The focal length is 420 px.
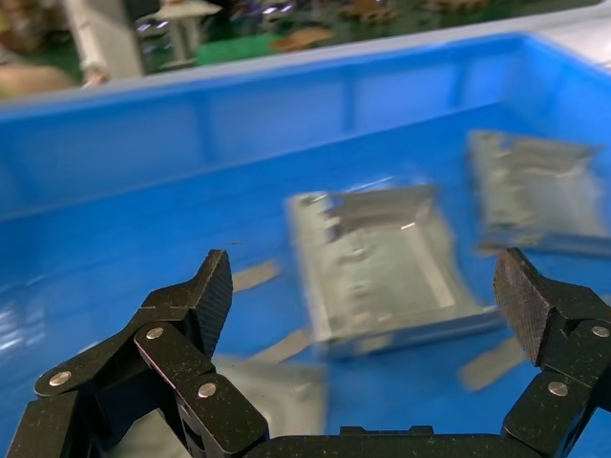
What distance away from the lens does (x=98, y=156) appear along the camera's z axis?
309mm

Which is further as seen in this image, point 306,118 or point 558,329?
point 306,118

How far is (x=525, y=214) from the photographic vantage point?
11.65 inches

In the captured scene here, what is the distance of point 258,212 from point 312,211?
53mm

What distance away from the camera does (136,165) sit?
0.32 meters

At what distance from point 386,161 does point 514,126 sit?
14.7 cm

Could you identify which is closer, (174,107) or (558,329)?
(558,329)

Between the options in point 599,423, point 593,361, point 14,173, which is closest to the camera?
point 593,361

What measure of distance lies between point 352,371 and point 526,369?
0.10 meters

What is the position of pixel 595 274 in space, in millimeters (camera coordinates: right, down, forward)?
(199, 31, 270)

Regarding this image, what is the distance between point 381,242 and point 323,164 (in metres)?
0.10

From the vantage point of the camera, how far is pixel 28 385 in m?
0.22

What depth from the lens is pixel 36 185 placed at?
1.000ft

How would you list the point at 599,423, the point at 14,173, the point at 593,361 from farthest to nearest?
the point at 14,173 → the point at 599,423 → the point at 593,361

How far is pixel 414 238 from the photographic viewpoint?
294 mm

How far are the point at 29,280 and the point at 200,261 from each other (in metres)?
0.10

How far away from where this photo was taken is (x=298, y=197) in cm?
29.0

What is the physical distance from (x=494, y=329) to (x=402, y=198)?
0.369 ft

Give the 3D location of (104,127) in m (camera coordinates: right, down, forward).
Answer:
(-0.140, -0.071, 0.299)

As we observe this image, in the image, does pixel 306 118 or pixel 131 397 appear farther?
pixel 306 118

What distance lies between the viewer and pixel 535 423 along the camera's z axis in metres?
0.07

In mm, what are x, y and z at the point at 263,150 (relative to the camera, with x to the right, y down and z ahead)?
(-36, -67, 358)

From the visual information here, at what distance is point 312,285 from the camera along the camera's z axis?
0.24 meters
